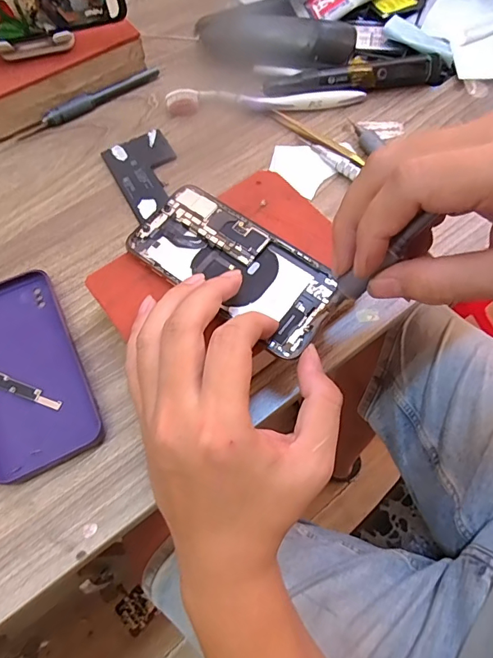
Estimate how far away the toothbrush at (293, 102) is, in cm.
41.1
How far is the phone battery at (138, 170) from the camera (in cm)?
38.4
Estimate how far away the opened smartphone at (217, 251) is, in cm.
29.4
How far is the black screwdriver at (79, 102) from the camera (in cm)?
42.0
